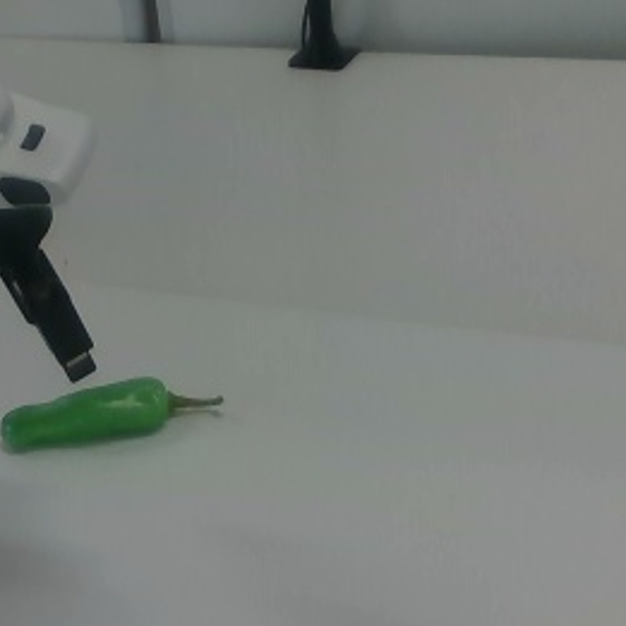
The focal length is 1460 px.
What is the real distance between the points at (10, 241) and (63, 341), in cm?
8.3
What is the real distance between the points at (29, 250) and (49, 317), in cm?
4.6
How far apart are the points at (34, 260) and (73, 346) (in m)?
0.064
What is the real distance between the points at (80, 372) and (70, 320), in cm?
6.5
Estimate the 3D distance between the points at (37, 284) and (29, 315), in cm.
3.8
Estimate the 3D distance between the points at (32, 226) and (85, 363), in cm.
11.5
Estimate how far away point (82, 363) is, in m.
1.020
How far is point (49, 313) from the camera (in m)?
0.961
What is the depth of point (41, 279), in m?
0.980
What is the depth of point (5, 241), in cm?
95.1
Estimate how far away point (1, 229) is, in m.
0.944
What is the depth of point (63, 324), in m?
0.970
